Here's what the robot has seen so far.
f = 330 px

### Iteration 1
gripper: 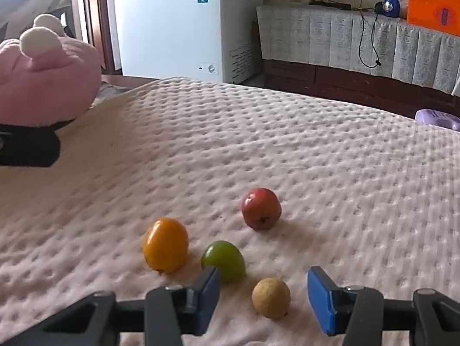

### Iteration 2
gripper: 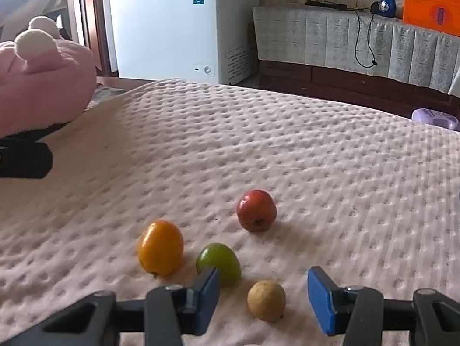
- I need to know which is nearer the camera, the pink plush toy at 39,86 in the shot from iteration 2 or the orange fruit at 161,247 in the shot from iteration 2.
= orange fruit
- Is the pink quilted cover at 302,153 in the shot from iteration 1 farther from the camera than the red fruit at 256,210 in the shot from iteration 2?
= Yes
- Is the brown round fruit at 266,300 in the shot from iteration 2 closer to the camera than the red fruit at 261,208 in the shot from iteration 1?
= Yes
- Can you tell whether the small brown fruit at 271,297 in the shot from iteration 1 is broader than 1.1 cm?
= Yes
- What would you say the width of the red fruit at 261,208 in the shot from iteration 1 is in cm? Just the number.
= 3.0
